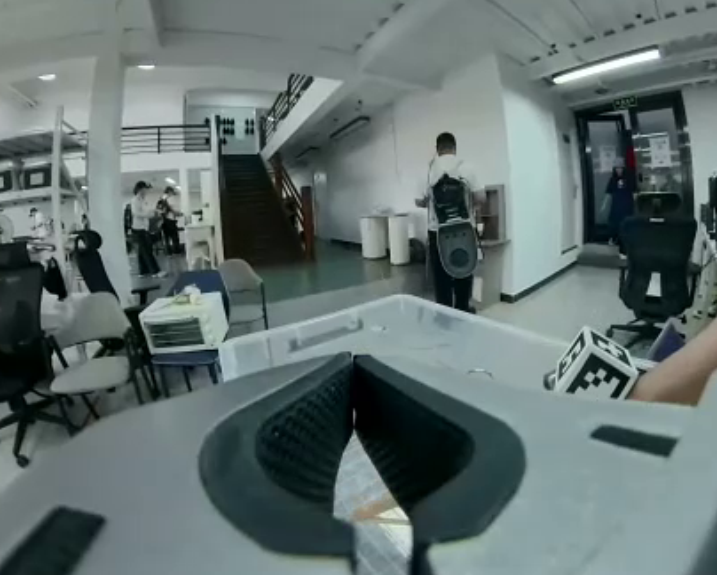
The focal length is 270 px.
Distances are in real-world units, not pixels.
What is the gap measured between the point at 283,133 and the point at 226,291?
3.779 m

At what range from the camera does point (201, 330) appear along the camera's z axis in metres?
1.339

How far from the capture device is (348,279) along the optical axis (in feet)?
10.928

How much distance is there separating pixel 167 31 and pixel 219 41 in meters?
0.479

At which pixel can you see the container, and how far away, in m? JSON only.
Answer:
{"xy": [309, 343], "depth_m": 0.554}

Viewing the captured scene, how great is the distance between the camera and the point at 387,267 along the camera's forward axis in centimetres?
373.4

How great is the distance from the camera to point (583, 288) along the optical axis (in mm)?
2878

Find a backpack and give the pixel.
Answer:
(449, 244)

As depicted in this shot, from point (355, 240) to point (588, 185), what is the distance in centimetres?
427.9

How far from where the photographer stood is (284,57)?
1850 millimetres

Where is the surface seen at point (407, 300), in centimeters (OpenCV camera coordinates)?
(11.6, 3.3, 64.1)

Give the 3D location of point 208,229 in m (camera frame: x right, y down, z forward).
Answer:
(-2.188, -0.771, 3.498)

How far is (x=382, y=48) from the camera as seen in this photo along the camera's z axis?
5.934 ft

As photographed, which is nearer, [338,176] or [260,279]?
[260,279]

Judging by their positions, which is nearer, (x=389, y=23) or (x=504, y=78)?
(x=389, y=23)

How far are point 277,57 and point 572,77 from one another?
3.030m

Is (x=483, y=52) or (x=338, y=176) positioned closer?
(x=483, y=52)

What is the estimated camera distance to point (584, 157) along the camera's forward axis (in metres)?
3.375

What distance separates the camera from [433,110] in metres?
2.855
